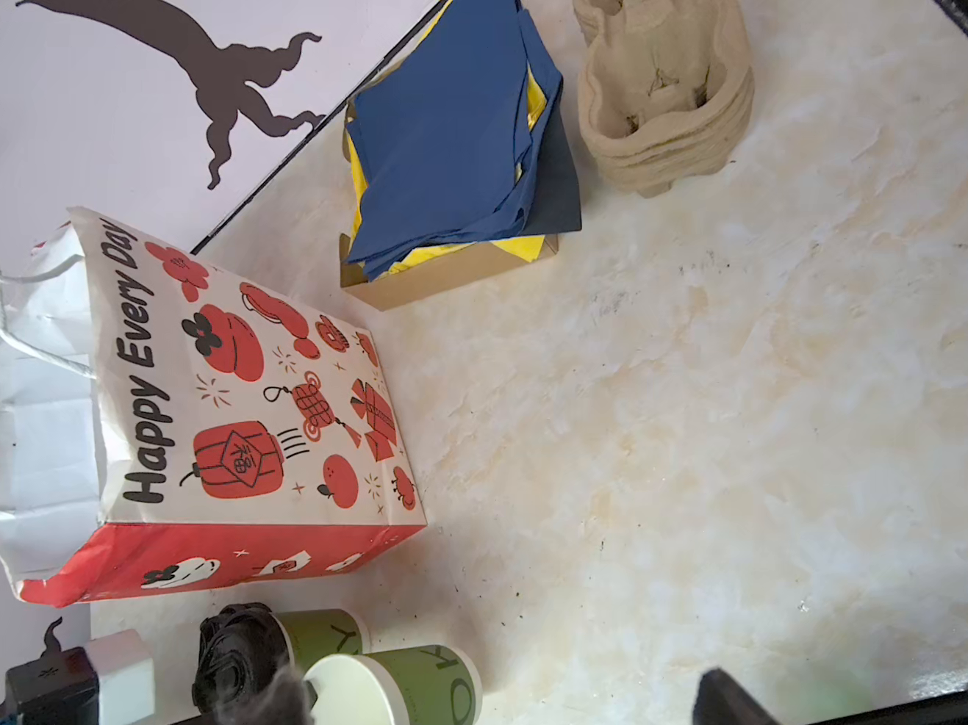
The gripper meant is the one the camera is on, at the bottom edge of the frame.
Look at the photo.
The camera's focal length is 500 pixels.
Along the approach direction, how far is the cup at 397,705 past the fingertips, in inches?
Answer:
Approx. 4.7 in
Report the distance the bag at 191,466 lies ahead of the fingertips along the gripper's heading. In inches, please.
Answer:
Approx. 6.7 in
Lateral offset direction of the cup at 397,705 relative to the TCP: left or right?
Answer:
Left
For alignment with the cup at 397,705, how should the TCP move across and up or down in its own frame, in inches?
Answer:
2.1 in left / 6.7 in down
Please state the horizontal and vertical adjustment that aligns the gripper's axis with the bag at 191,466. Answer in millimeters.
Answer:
163 mm left / 56 mm down
